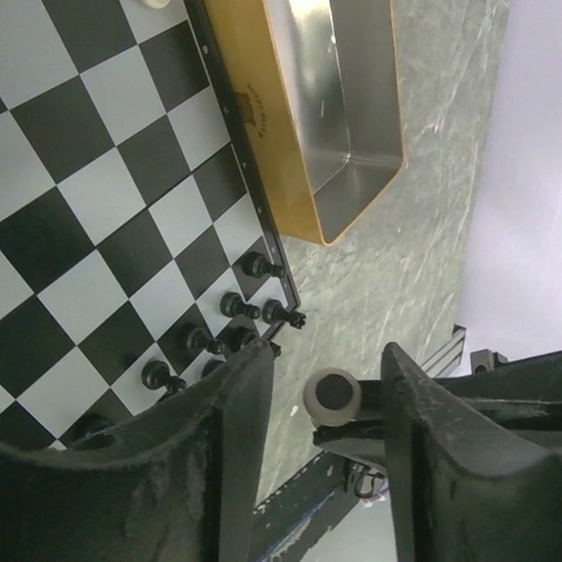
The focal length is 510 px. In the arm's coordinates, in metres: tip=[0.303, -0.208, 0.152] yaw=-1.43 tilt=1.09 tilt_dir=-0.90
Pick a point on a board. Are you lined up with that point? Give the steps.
Board: pixel (62, 213)
Spot straight below the gripper: (66, 258)
Gap right in the image ≈ 0.003 m
Gap up in the image ≈ 0.018 m
Image right, in the arm's axes = (cos(yaw), sin(yaw)) = (cos(-1.43), sin(-1.43)) = (0.140, -0.990)
Image up, in the arm's axes = (-sin(yaw), cos(yaw)) = (0.990, 0.140)
Move = gap right × image right + gap up × image up = 0.003 × (0.140, -0.990) + 0.018 × (0.990, 0.140) = (0.018, 0.000) m
New position = tip + move = (0.303, -0.208) + (0.018, 0.000) = (0.321, -0.208) m
Distance to move = √(0.018² + 0.000²) = 0.018 m
Lined up (within 0.02 m)? 0.018 < 0.02, so yes
